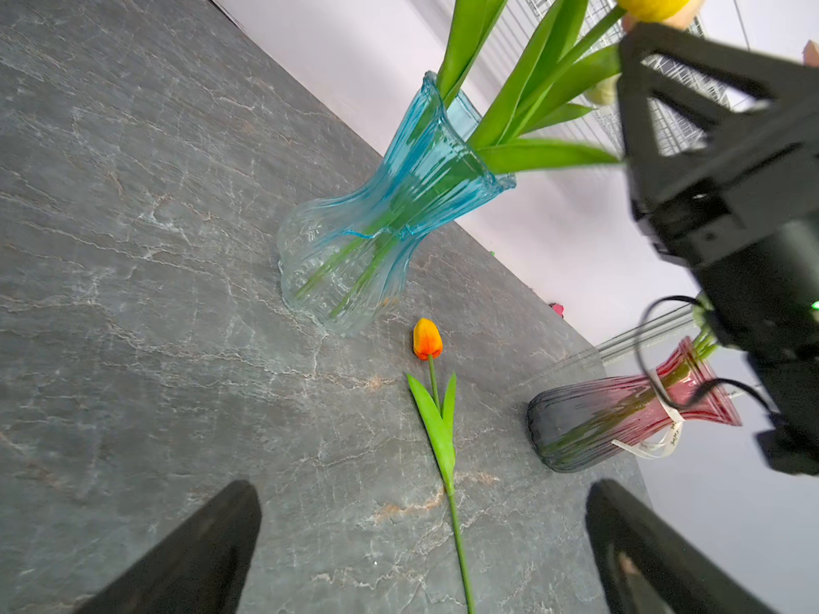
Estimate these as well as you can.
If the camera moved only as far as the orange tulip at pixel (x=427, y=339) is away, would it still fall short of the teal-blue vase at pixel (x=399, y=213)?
no
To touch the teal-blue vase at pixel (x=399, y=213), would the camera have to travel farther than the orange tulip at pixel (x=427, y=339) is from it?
no
